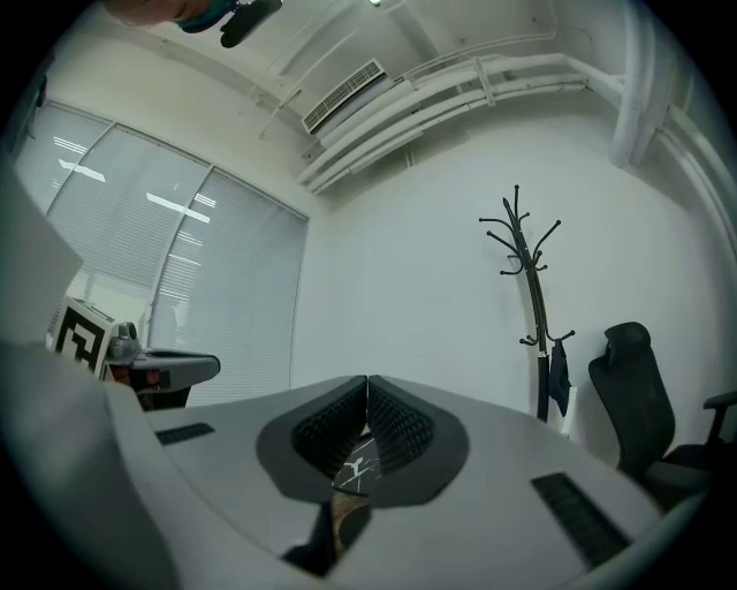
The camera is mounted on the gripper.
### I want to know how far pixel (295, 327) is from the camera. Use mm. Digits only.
1468

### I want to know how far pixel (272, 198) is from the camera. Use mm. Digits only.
1462

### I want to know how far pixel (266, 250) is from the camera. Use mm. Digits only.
1391

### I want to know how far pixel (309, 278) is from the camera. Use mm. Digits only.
1670

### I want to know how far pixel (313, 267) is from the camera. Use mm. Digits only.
1736

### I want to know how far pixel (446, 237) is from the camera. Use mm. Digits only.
1110

